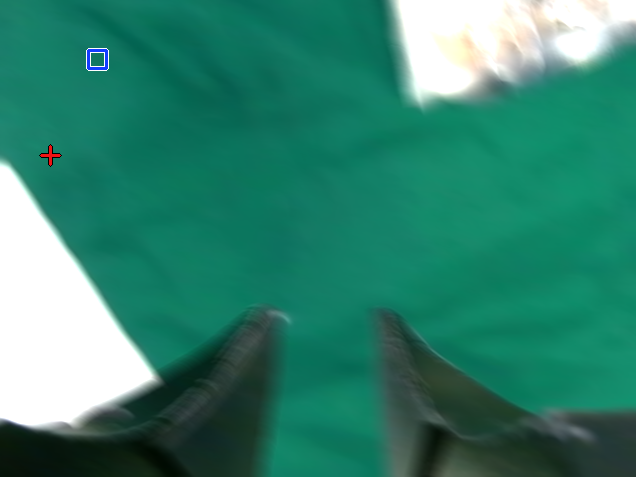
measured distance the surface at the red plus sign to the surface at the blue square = 4.9 cm.
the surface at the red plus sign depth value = 23.9 cm.
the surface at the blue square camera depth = 22.8 cm.
